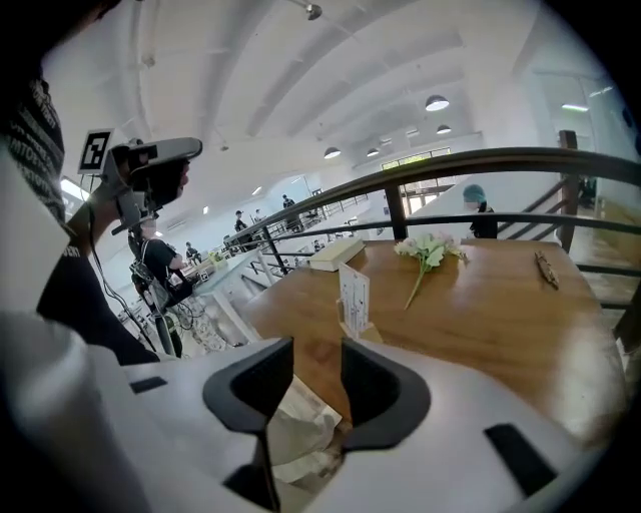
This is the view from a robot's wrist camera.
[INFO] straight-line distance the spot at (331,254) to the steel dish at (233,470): Can't see any steel dish
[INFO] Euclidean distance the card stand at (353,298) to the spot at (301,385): 6.8 inches
